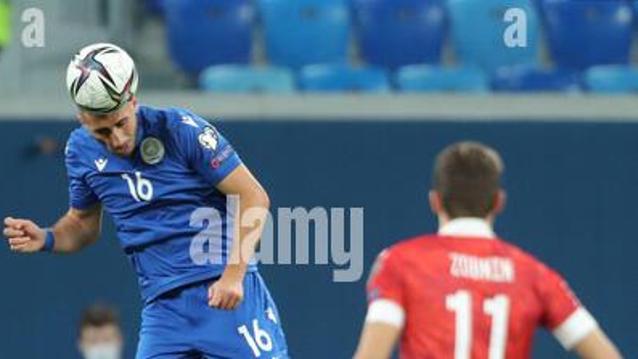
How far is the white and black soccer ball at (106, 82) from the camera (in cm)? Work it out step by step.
Edge pixels: (65, 78), (139, 78)
Physical size ≈ 28.9 cm
Size in the image = 139 - 65 = 74 px
Focal length ≈ 1990 px
Distance from the camera = focal length * physical size / size in the image = 1990 * 28.9 / 74 = 777.2 cm
